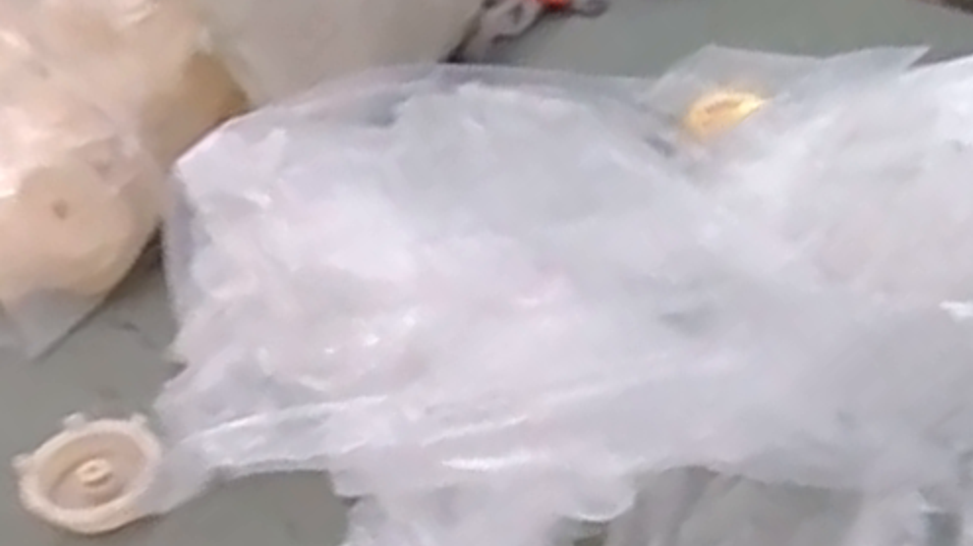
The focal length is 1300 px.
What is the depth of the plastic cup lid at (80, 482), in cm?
53.5
